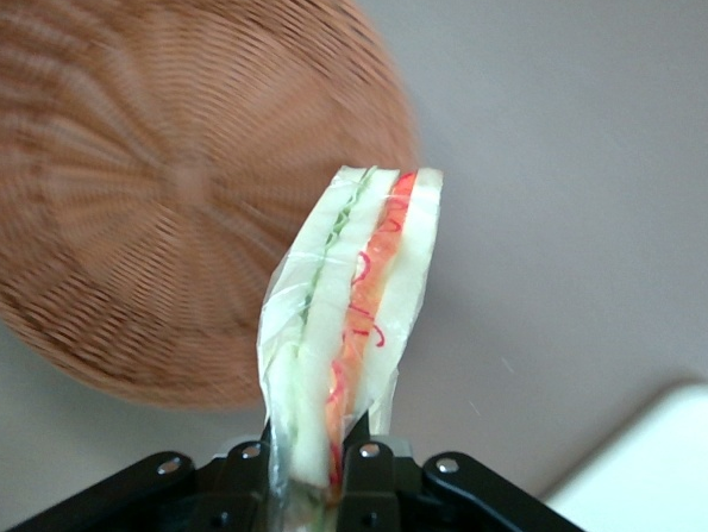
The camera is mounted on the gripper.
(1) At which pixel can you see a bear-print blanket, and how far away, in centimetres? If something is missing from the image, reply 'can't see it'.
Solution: can't see it
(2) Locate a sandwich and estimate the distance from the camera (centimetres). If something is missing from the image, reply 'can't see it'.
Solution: 356,298, 14.3 centimeters
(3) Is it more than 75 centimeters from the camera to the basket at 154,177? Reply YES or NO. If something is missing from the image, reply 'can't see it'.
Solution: NO
